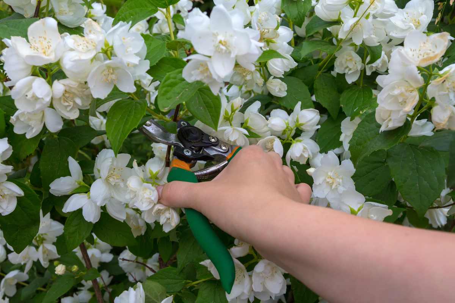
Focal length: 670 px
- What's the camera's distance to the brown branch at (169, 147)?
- about 70.3 centimeters
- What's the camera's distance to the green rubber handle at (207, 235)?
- about 61.3 centimeters
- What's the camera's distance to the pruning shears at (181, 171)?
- about 65.1 centimeters
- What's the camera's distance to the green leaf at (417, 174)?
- about 64.7 centimeters
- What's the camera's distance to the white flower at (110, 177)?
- about 67.9 centimeters
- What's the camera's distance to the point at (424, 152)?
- about 65.3 centimeters
